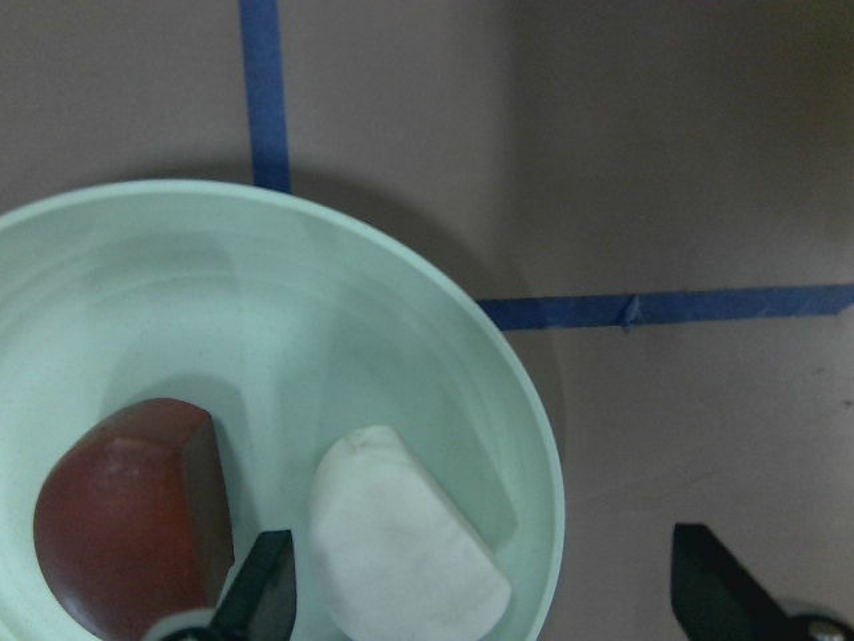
Input: The plate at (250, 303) right of the gripper? Reply YES or NO.
Output: NO
Input: How far to go forward till I'm level with the plate?
Output: 2.0 centimeters
